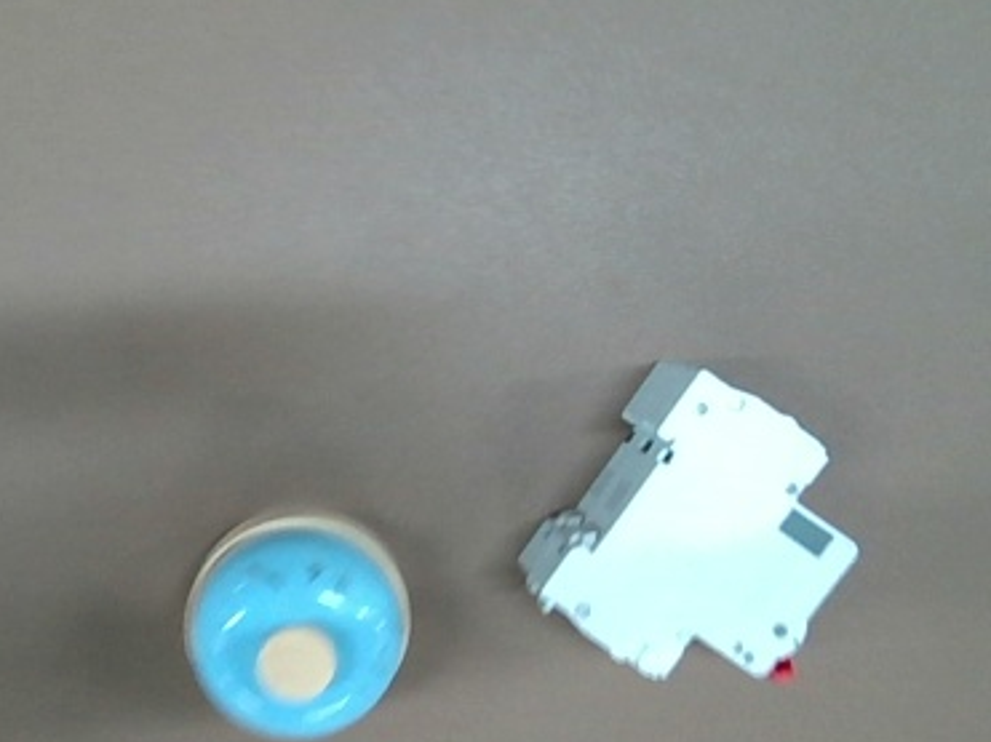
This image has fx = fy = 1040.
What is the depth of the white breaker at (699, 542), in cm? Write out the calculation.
True size ≈ 7.7 cm
Edges: (620, 657), (787, 416)
Size in pixels = √((787 − 620)² + (657 − 416)²) = 293 px
Distance = focal length × true size ÷ size in pixels = 1040 × 7.7 ÷ 293 = 27.3 cm
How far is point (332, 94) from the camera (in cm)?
28.4
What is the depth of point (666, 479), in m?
0.270
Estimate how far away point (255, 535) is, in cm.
29.3
